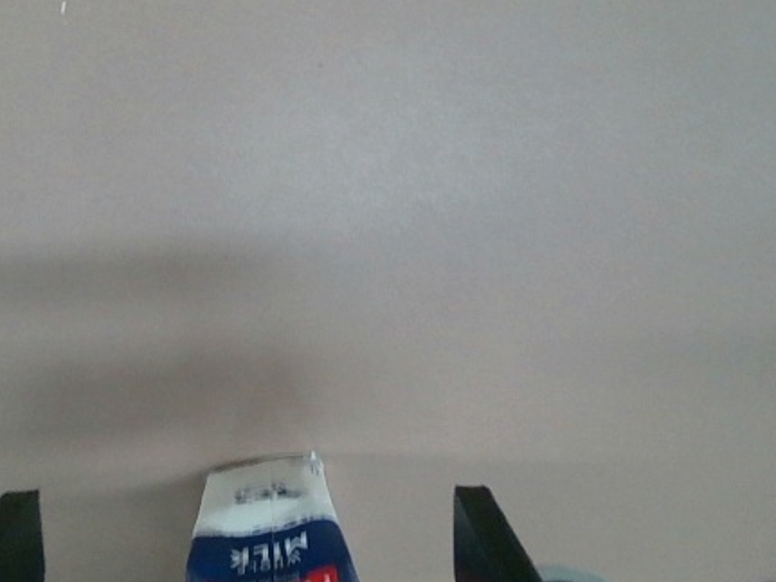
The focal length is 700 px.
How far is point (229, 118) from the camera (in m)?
0.425
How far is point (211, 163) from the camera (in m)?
0.426
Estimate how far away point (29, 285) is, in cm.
42.7
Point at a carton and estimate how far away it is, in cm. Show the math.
Position in the image: (276, 577)
Opposite edges: (188, 564), (353, 564)
Size in the image = 353 - 188 = 165 px
Physical size ≈ 7.1 cm
Depth = focal length × physical size / size in the image = 700 × 7.1 / 165 = 30.1 cm
